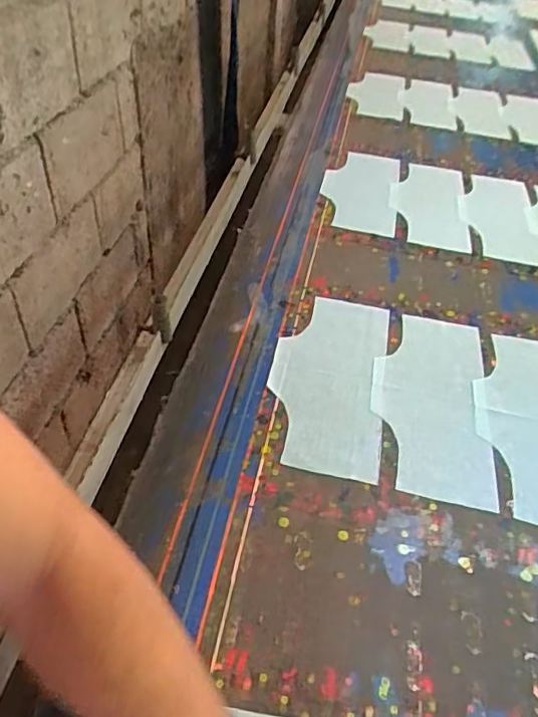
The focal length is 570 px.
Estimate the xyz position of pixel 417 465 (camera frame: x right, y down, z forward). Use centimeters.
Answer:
(15.8, 11.4, 60.5)

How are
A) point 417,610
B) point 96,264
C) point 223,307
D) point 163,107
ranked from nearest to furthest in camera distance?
point 417,610 < point 223,307 < point 96,264 < point 163,107

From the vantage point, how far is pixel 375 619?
48.5 cm

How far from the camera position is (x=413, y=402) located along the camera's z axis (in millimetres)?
666

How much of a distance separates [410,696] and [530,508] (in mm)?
238

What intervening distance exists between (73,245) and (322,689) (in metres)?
1.176

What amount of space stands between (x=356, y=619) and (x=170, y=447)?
0.248 m

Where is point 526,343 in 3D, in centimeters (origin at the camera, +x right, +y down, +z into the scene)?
(35.9, -2.0, 79.0)

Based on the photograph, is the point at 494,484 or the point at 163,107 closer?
the point at 494,484

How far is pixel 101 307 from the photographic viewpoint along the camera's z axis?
62.12 inches

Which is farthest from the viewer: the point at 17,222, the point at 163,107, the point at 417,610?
the point at 163,107

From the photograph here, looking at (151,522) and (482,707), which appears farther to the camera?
(151,522)

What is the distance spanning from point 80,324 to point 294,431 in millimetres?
1036

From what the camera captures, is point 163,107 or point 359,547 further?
point 163,107

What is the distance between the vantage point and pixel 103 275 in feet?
5.067

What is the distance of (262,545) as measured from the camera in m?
0.521

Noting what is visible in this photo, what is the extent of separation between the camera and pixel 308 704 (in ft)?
1.422

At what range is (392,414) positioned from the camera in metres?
0.649

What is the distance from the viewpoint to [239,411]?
0.636 metres

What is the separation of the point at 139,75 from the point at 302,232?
37.89 inches

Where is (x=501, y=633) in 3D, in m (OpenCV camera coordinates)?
(0.201, 0.237, 0.489)

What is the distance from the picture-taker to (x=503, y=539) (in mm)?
554

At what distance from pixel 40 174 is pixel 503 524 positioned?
1063mm
